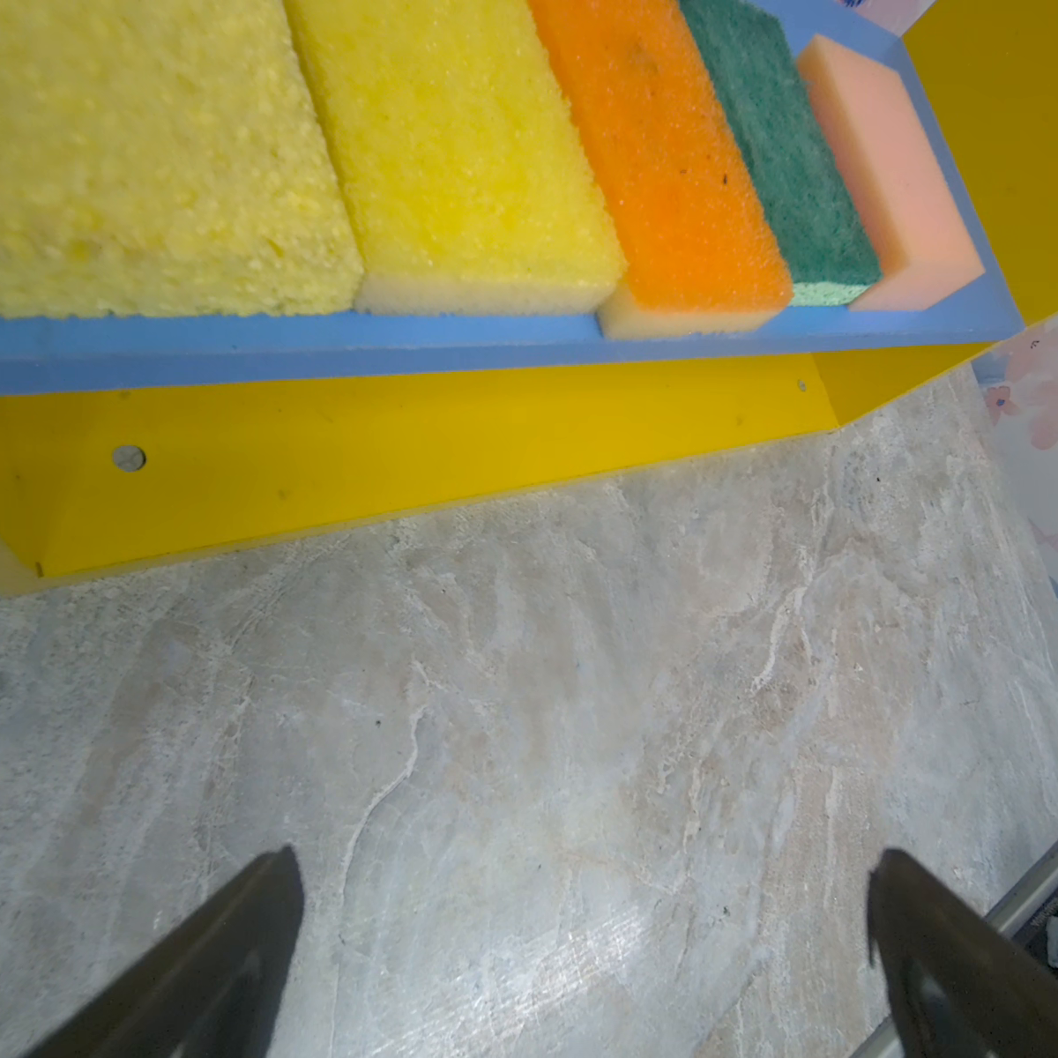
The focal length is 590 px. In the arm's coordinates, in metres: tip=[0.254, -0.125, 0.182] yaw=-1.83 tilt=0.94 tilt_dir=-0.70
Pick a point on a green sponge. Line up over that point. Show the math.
Green sponge: pixel (817, 229)
Where the gripper would land: (357, 825)
Gap right in the image ≈ 0.109 m
Gap up in the image ≈ 0.192 m
Image right, in the arm's axes = (cos(yaw), sin(yaw)) = (cos(-1.83), sin(-1.83)) = (-0.256, -0.967)
Image up, in the arm's axes = (-sin(yaw), cos(yaw)) = (0.967, -0.256)
Move = gap right × image right + gap up × image up = 0.109 × (-0.256, -0.967) + 0.192 × (0.967, -0.256) = (0.158, -0.155) m
New position = tip + move = (0.254, -0.125) + (0.158, -0.155) = (0.412, -0.280) m
Distance to move = √(0.158² + (-0.155)²) = 0.221 m
Lined up before the move (within 0.02 m)? 0.221 ≥ 0.02, so no
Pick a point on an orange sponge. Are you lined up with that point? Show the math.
Orange sponge: pixel (705, 280)
Where the gripper would land: (357, 825)
Gap right in the image ≈ 0.050 m
Gap up in the image ≈ 0.144 m
Image right, in the arm's axes = (cos(yaw), sin(yaw)) = (cos(-1.83), sin(-1.83)) = (-0.256, -0.967)
Image up, in the arm's axes = (-sin(yaw), cos(yaw)) = (0.967, -0.256)
Move = gap right × image right + gap up × image up = 0.050 × (-0.256, -0.967) + 0.144 × (0.967, -0.256) = (0.126, -0.085) m
New position = tip + move = (0.254, -0.125) + (0.126, -0.085) = (0.380, -0.210) m
Distance to move = √(0.126² + (-0.085)²) = 0.152 m
Lined up (within 0.02 m)? 0.152 ≥ 0.02, so no
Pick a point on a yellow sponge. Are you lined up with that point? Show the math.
Yellow sponge: pixel (458, 156)
Where the gripper would land: (357, 825)
Gap right in the image ≈ -0.025 m (measured parallel to the ground, though from here the point appears right of the landing spot)
Gap up in the image ≈ 0.142 m
Image right, in the arm's axes = (cos(yaw), sin(yaw)) = (cos(-1.83), sin(-1.83)) = (-0.256, -0.967)
Image up, in the arm's axes = (-sin(yaw), cos(yaw)) = (0.967, -0.256)
Move = gap right × image right + gap up × image up = -0.025 × (-0.256, -0.967) + 0.142 × (0.967, -0.256) = (0.144, -0.012) m
New position = tip + move = (0.254, -0.125) + (0.144, -0.012) = (0.398, -0.137) m
Distance to move = √(0.144² + (-0.012)²) = 0.144 m
Lined up (within 0.02 m)? 0.144 ≥ 0.02, so no
